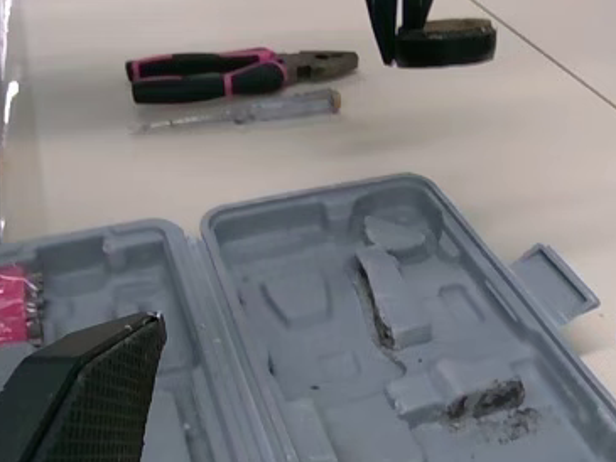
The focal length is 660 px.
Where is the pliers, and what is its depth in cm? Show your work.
Location: (178, 76)
Opposite edges: (131, 82), (357, 64)
Size in the image = √((357 − 131)² + (82 − 64)²) = 227 px
Real size ≈ 14.7 cm
Distance = focal length × real size / size in the image = 660 × 14.7 / 227 = 42.7 cm
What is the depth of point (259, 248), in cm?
31.3
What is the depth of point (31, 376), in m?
0.07
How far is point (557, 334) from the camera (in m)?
0.26
